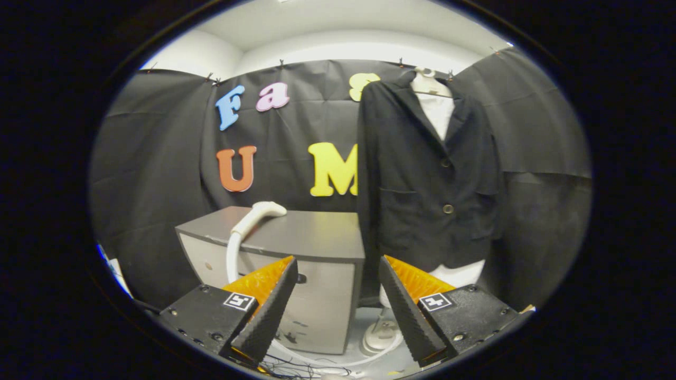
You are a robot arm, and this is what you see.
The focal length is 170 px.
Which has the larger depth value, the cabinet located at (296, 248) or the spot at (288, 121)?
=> the spot at (288, 121)
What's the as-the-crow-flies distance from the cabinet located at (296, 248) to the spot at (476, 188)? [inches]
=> about 17.9 inches
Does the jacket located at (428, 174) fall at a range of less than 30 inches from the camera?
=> yes
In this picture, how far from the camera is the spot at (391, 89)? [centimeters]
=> about 35.9 centimeters
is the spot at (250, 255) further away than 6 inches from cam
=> yes
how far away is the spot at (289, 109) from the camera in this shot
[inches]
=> about 31.3 inches
